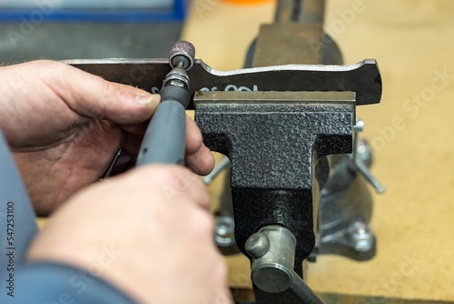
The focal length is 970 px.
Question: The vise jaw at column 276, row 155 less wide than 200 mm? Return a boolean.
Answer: True

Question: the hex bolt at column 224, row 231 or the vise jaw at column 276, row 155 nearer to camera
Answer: The vise jaw.

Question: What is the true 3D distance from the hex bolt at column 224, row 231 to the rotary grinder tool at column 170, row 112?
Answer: About 222 mm.

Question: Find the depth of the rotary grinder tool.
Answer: About 540 mm.

